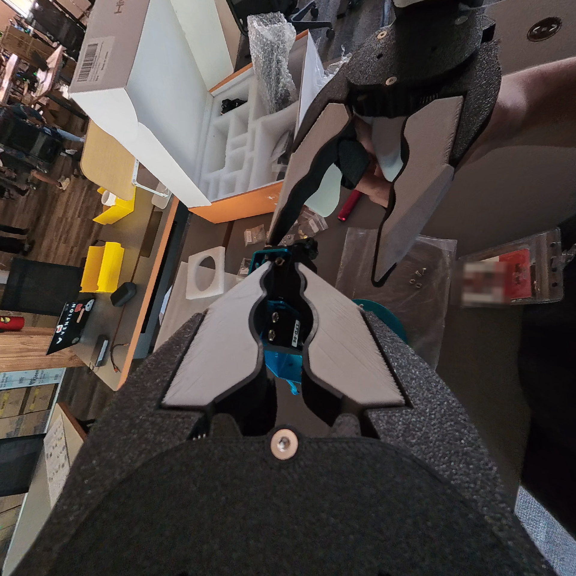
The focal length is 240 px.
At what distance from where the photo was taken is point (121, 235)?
1.478 meters

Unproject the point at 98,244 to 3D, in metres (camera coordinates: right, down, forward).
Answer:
(-1.196, -0.277, 1.525)

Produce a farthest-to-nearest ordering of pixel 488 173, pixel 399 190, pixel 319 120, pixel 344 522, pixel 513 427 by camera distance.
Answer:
pixel 488 173
pixel 513 427
pixel 319 120
pixel 399 190
pixel 344 522

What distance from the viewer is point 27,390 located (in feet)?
10.181

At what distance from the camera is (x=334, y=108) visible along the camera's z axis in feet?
0.506

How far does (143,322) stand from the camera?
1.312m

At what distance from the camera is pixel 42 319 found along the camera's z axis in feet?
10.170

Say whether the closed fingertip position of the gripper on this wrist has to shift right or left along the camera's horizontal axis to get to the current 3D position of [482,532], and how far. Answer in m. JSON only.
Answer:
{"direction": "right", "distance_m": 0.032}

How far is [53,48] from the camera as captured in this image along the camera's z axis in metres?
4.520

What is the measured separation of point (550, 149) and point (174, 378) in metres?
0.502

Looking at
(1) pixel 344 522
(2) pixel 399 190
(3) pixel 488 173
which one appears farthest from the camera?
(3) pixel 488 173

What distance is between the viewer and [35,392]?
10.408ft

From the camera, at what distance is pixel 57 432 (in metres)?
1.544

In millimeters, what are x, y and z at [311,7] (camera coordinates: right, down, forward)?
(203, -2389, 2061)

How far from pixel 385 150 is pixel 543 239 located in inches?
11.31

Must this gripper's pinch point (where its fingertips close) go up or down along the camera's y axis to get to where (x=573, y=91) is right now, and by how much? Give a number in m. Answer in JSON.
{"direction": "up", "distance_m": 0.133}

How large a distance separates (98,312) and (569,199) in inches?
74.28

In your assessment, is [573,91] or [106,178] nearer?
[573,91]

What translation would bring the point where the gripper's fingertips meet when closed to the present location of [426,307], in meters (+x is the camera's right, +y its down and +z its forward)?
(0.206, 0.043, 0.206)

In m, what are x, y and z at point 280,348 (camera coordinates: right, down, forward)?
(-0.004, 0.037, 0.150)

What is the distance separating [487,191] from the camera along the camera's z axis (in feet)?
1.141

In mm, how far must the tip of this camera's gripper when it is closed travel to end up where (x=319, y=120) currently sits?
97

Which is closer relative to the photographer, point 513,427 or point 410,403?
point 410,403

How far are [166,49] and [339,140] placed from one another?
52.8 cm

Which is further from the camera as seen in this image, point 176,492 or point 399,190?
point 399,190

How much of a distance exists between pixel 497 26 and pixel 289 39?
339 mm

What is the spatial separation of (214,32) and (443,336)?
0.721m
